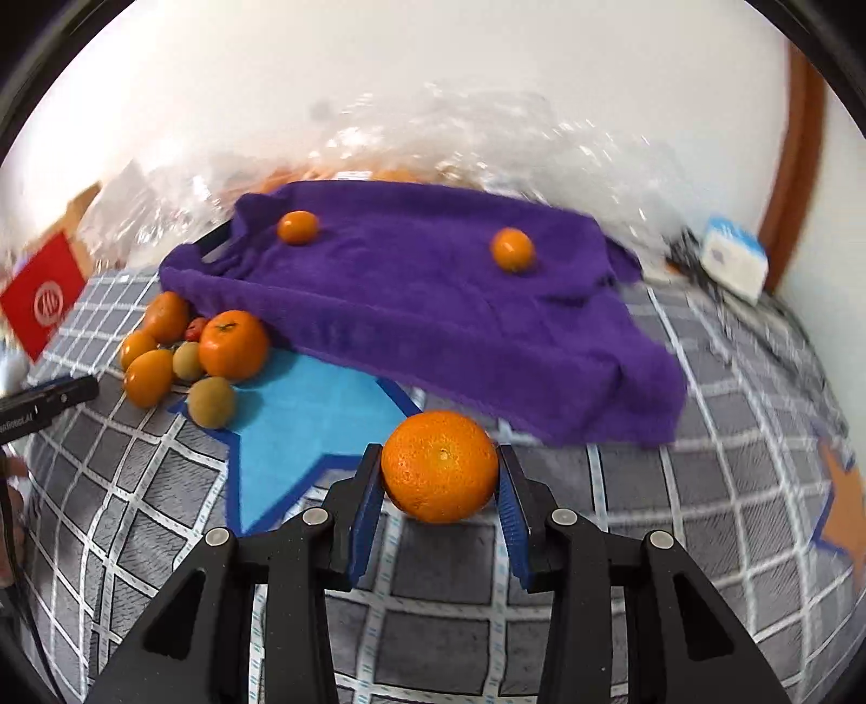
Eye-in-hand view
the dimpled skin located at [440, 468] - width = 3.7 cm.
closer to viewer the purple terry towel vs the grey checked cloth = The grey checked cloth.
the dimpled skin located at [440, 468] distance to camera = 9.6 cm.
